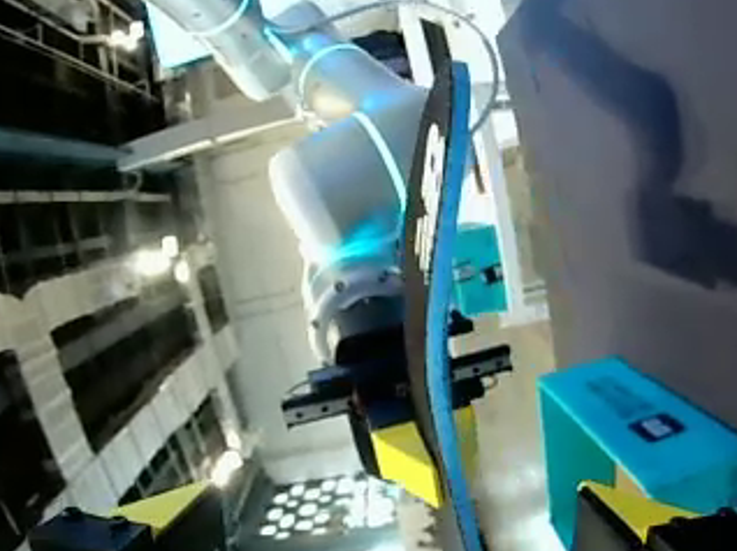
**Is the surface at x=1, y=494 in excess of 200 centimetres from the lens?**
Yes

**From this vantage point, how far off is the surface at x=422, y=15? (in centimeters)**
358 centimetres

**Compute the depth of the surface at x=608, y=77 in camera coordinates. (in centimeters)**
55 centimetres

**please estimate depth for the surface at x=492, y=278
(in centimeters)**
155 centimetres

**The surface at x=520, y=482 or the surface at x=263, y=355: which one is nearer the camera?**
The surface at x=520, y=482

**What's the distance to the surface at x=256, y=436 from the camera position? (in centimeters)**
856 centimetres

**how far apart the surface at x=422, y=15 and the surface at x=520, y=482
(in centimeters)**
471 centimetres

